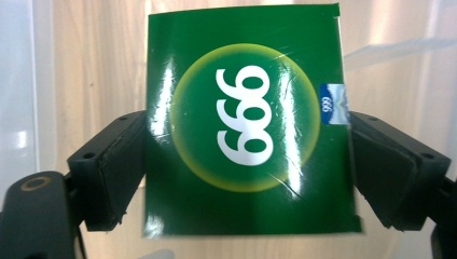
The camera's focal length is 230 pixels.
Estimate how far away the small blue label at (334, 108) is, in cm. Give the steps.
Physical size ≈ 1.5 cm
Endpoints: (334, 84), (334, 124)
Apparent size = 124 − 84 = 40 px
Depth = focal length × physical size ÷ apparent size = 230 × 1.5 ÷ 40 = 8.6 cm
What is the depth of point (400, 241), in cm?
17.8
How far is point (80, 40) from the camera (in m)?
0.174
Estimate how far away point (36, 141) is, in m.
0.185
